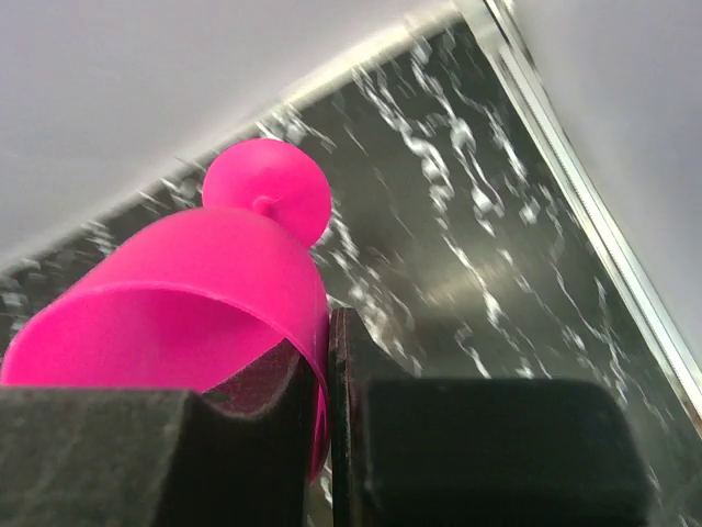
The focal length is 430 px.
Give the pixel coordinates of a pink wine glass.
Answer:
[187,296]

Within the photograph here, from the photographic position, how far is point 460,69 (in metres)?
0.467

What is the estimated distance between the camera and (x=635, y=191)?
0.388 m

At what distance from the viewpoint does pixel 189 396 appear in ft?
0.131

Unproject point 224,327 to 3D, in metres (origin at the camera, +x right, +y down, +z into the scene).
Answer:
(-0.051, 0.024, 0.172)

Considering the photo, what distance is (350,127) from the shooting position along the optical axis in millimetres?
490

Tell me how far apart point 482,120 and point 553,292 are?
0.633ft

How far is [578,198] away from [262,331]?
0.375 meters

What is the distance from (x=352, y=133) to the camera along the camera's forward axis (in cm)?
48.9

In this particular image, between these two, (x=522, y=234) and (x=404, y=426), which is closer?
(x=404, y=426)

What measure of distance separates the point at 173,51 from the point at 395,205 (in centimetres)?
26.0

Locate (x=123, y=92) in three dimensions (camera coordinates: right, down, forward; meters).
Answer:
(-0.220, -0.168, 0.412)

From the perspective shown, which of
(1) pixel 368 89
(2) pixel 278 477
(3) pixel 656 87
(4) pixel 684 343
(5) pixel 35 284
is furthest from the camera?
(5) pixel 35 284

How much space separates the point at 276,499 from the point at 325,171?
44.5 cm

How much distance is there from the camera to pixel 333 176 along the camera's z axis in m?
0.488

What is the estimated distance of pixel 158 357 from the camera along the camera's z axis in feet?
0.515

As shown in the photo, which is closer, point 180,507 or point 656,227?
point 180,507

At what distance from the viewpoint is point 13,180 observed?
17.97 inches
